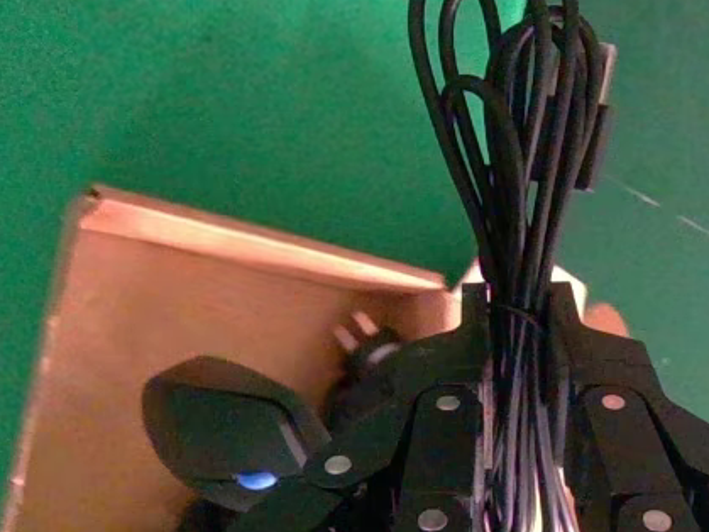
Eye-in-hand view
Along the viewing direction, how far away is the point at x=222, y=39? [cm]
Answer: Roughly 40.1 centimetres from the viewpoint.
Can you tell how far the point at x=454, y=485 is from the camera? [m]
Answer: The camera is 0.092 metres from the point at x=454, y=485.
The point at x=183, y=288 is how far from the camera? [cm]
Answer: Estimated at 36.1 centimetres.
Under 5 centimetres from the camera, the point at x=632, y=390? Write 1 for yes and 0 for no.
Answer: 0
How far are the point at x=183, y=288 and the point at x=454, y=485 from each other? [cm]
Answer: The distance is about 28.4 centimetres.
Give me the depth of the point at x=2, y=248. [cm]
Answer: 33.2 centimetres, roughly.
